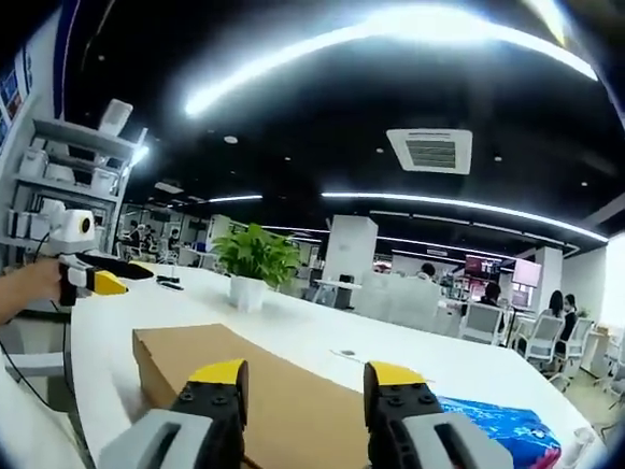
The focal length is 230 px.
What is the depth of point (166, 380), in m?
0.155
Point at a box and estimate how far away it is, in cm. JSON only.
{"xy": [306, 432], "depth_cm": 13.2}
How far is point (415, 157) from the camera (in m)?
2.262
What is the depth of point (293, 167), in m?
3.609
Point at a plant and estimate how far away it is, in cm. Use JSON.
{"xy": [253, 253], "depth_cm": 80.4}
